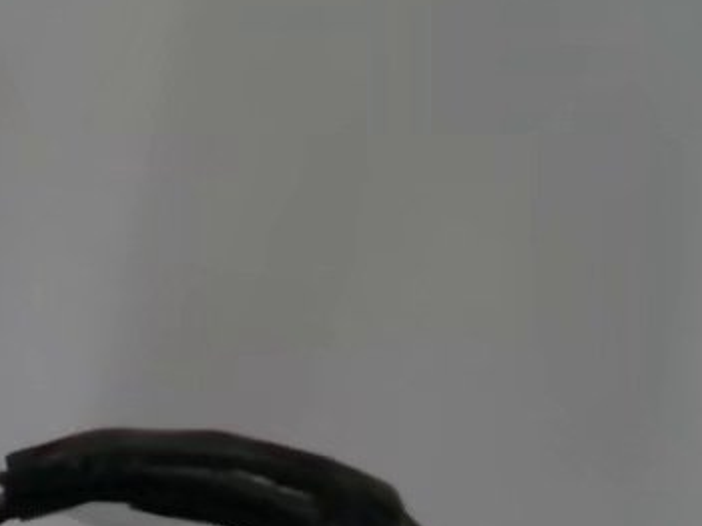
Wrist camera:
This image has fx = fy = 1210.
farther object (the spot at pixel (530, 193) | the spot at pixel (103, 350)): spot at pixel (103, 350)
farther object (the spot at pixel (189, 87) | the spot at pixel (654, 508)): spot at pixel (189, 87)
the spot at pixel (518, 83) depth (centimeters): 50.3
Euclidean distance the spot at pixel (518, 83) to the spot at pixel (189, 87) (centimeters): 16.9
